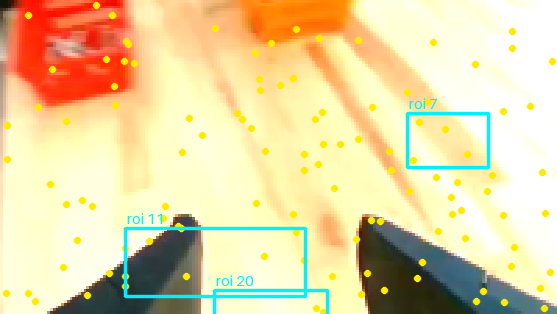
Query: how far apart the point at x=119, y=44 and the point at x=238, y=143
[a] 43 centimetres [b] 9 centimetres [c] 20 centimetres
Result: c
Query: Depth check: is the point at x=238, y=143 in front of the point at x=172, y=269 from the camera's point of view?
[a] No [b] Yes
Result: a
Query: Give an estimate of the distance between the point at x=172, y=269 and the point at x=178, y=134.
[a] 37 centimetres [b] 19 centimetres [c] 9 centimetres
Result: a
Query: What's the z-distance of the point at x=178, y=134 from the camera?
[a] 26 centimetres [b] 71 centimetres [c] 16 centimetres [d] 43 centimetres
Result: d
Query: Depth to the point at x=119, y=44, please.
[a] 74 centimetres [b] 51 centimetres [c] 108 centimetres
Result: b
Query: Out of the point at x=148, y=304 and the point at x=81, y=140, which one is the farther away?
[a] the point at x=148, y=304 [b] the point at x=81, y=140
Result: b
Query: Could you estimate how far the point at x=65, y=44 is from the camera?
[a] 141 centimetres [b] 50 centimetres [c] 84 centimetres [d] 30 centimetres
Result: b
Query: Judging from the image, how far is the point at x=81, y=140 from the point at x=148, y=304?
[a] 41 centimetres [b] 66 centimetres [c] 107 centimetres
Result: a
